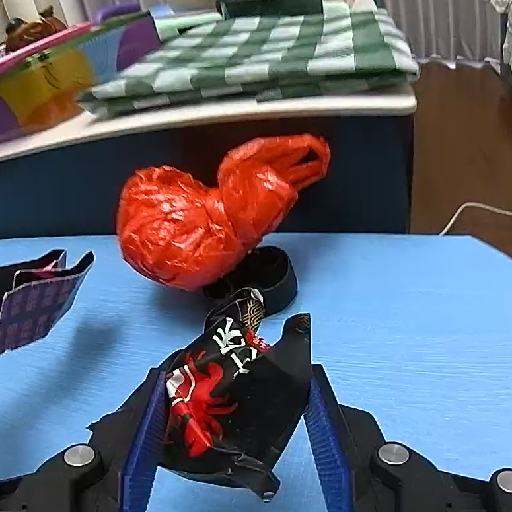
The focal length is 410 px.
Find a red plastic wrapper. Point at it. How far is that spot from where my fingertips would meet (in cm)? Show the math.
Where the fingertips would meet: at (238, 393), depth ≈ 12.9 cm
Red plastic wrapper: at (185, 234), depth ≈ 22.6 cm
Ahead = object depth - fingertip depth = 22.6 - 12.9 = 9.7 cm
Right of the fingertips ≈ -2.9 cm
Down from the fingertips ≈ -6.3 cm
Distance = √(ahead² + right² + down²) = √(9.7² + (-2.9)² + (-6.3)²) = 11.9 cm
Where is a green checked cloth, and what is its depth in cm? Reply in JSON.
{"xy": [325, 70], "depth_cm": 23.0}
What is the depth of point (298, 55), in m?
0.27
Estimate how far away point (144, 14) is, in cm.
42.9
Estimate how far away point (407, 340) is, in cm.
21.6
